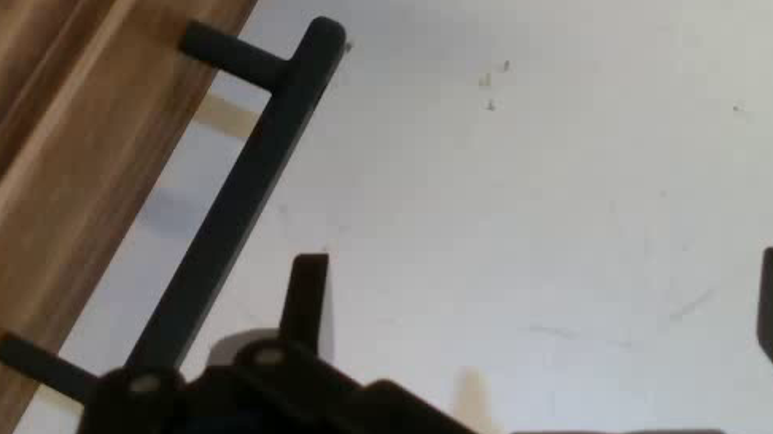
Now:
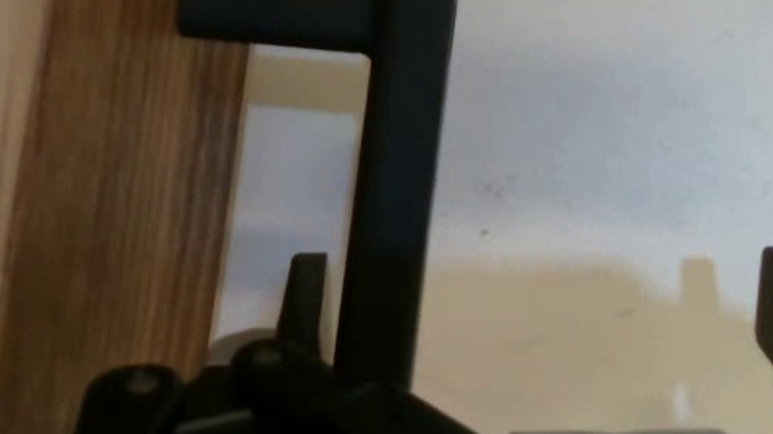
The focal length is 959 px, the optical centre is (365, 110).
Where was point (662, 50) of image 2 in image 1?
[459, 180]
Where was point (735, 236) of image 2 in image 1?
[464, 296]
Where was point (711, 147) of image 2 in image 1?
[468, 242]
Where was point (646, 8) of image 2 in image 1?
[458, 154]
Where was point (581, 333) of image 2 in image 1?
[358, 325]
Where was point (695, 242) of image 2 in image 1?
[441, 293]
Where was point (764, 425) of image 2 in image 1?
[443, 409]
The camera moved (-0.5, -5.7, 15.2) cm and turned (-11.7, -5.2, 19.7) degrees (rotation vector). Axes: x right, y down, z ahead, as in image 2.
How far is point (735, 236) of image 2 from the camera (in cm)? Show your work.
Same point in image 1: (464, 296)
Lens distortion: small
Without the rotation = (464, 296) rotated by (11.7, 5.2, -19.7) degrees = (573, 44)
Shift in y = 44 - 236 = -192 px
Pixels from centre = 44 - 110 = -66 px
Depth = (focal length × move down - pixels from centre × move ahead) / shift = (959 × (-5.7) - (-66) × 15.2) / (-192) = (-5466.3 - (-1003.2)) / (-192) = -4463.1 / (-192) = 23.2 cm
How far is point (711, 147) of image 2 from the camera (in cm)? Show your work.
Same point in image 1: (468, 242)
Lens distortion: small
Without the rotation = (468, 242) rotated by (11.7, 5.2, -19.7) degrees = (561, -9)
Shift in y = -9 - 147 = -156 px
Pixels from centre = -9 - 110 = -119 px
Depth = (focal length × move down - pixels from centre × move ahead) / shift = (959 × (-5.7) - (-119) × 15.2) / (-156) = (-5466.3 - (-1808.8)) / (-156) = -3657.5 / (-156) = 23.4 cm
